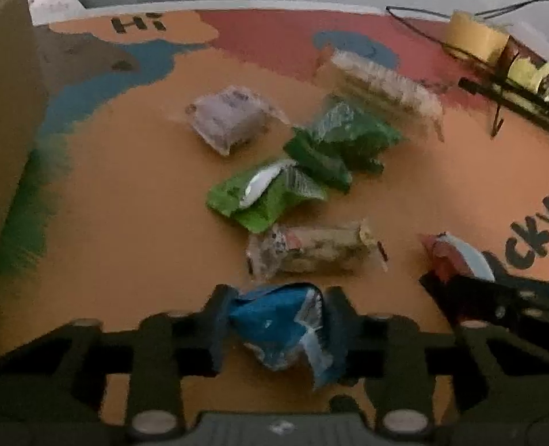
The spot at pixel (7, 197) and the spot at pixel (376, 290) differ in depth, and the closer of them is the spot at pixel (7, 197).
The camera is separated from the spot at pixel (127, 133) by 25.6 cm.
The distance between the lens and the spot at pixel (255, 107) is 25.7 cm.
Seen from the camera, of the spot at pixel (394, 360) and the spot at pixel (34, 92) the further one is the spot at pixel (34, 92).
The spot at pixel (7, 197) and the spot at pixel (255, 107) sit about 15.4 cm from each other.
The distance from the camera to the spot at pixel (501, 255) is 24.2 cm.
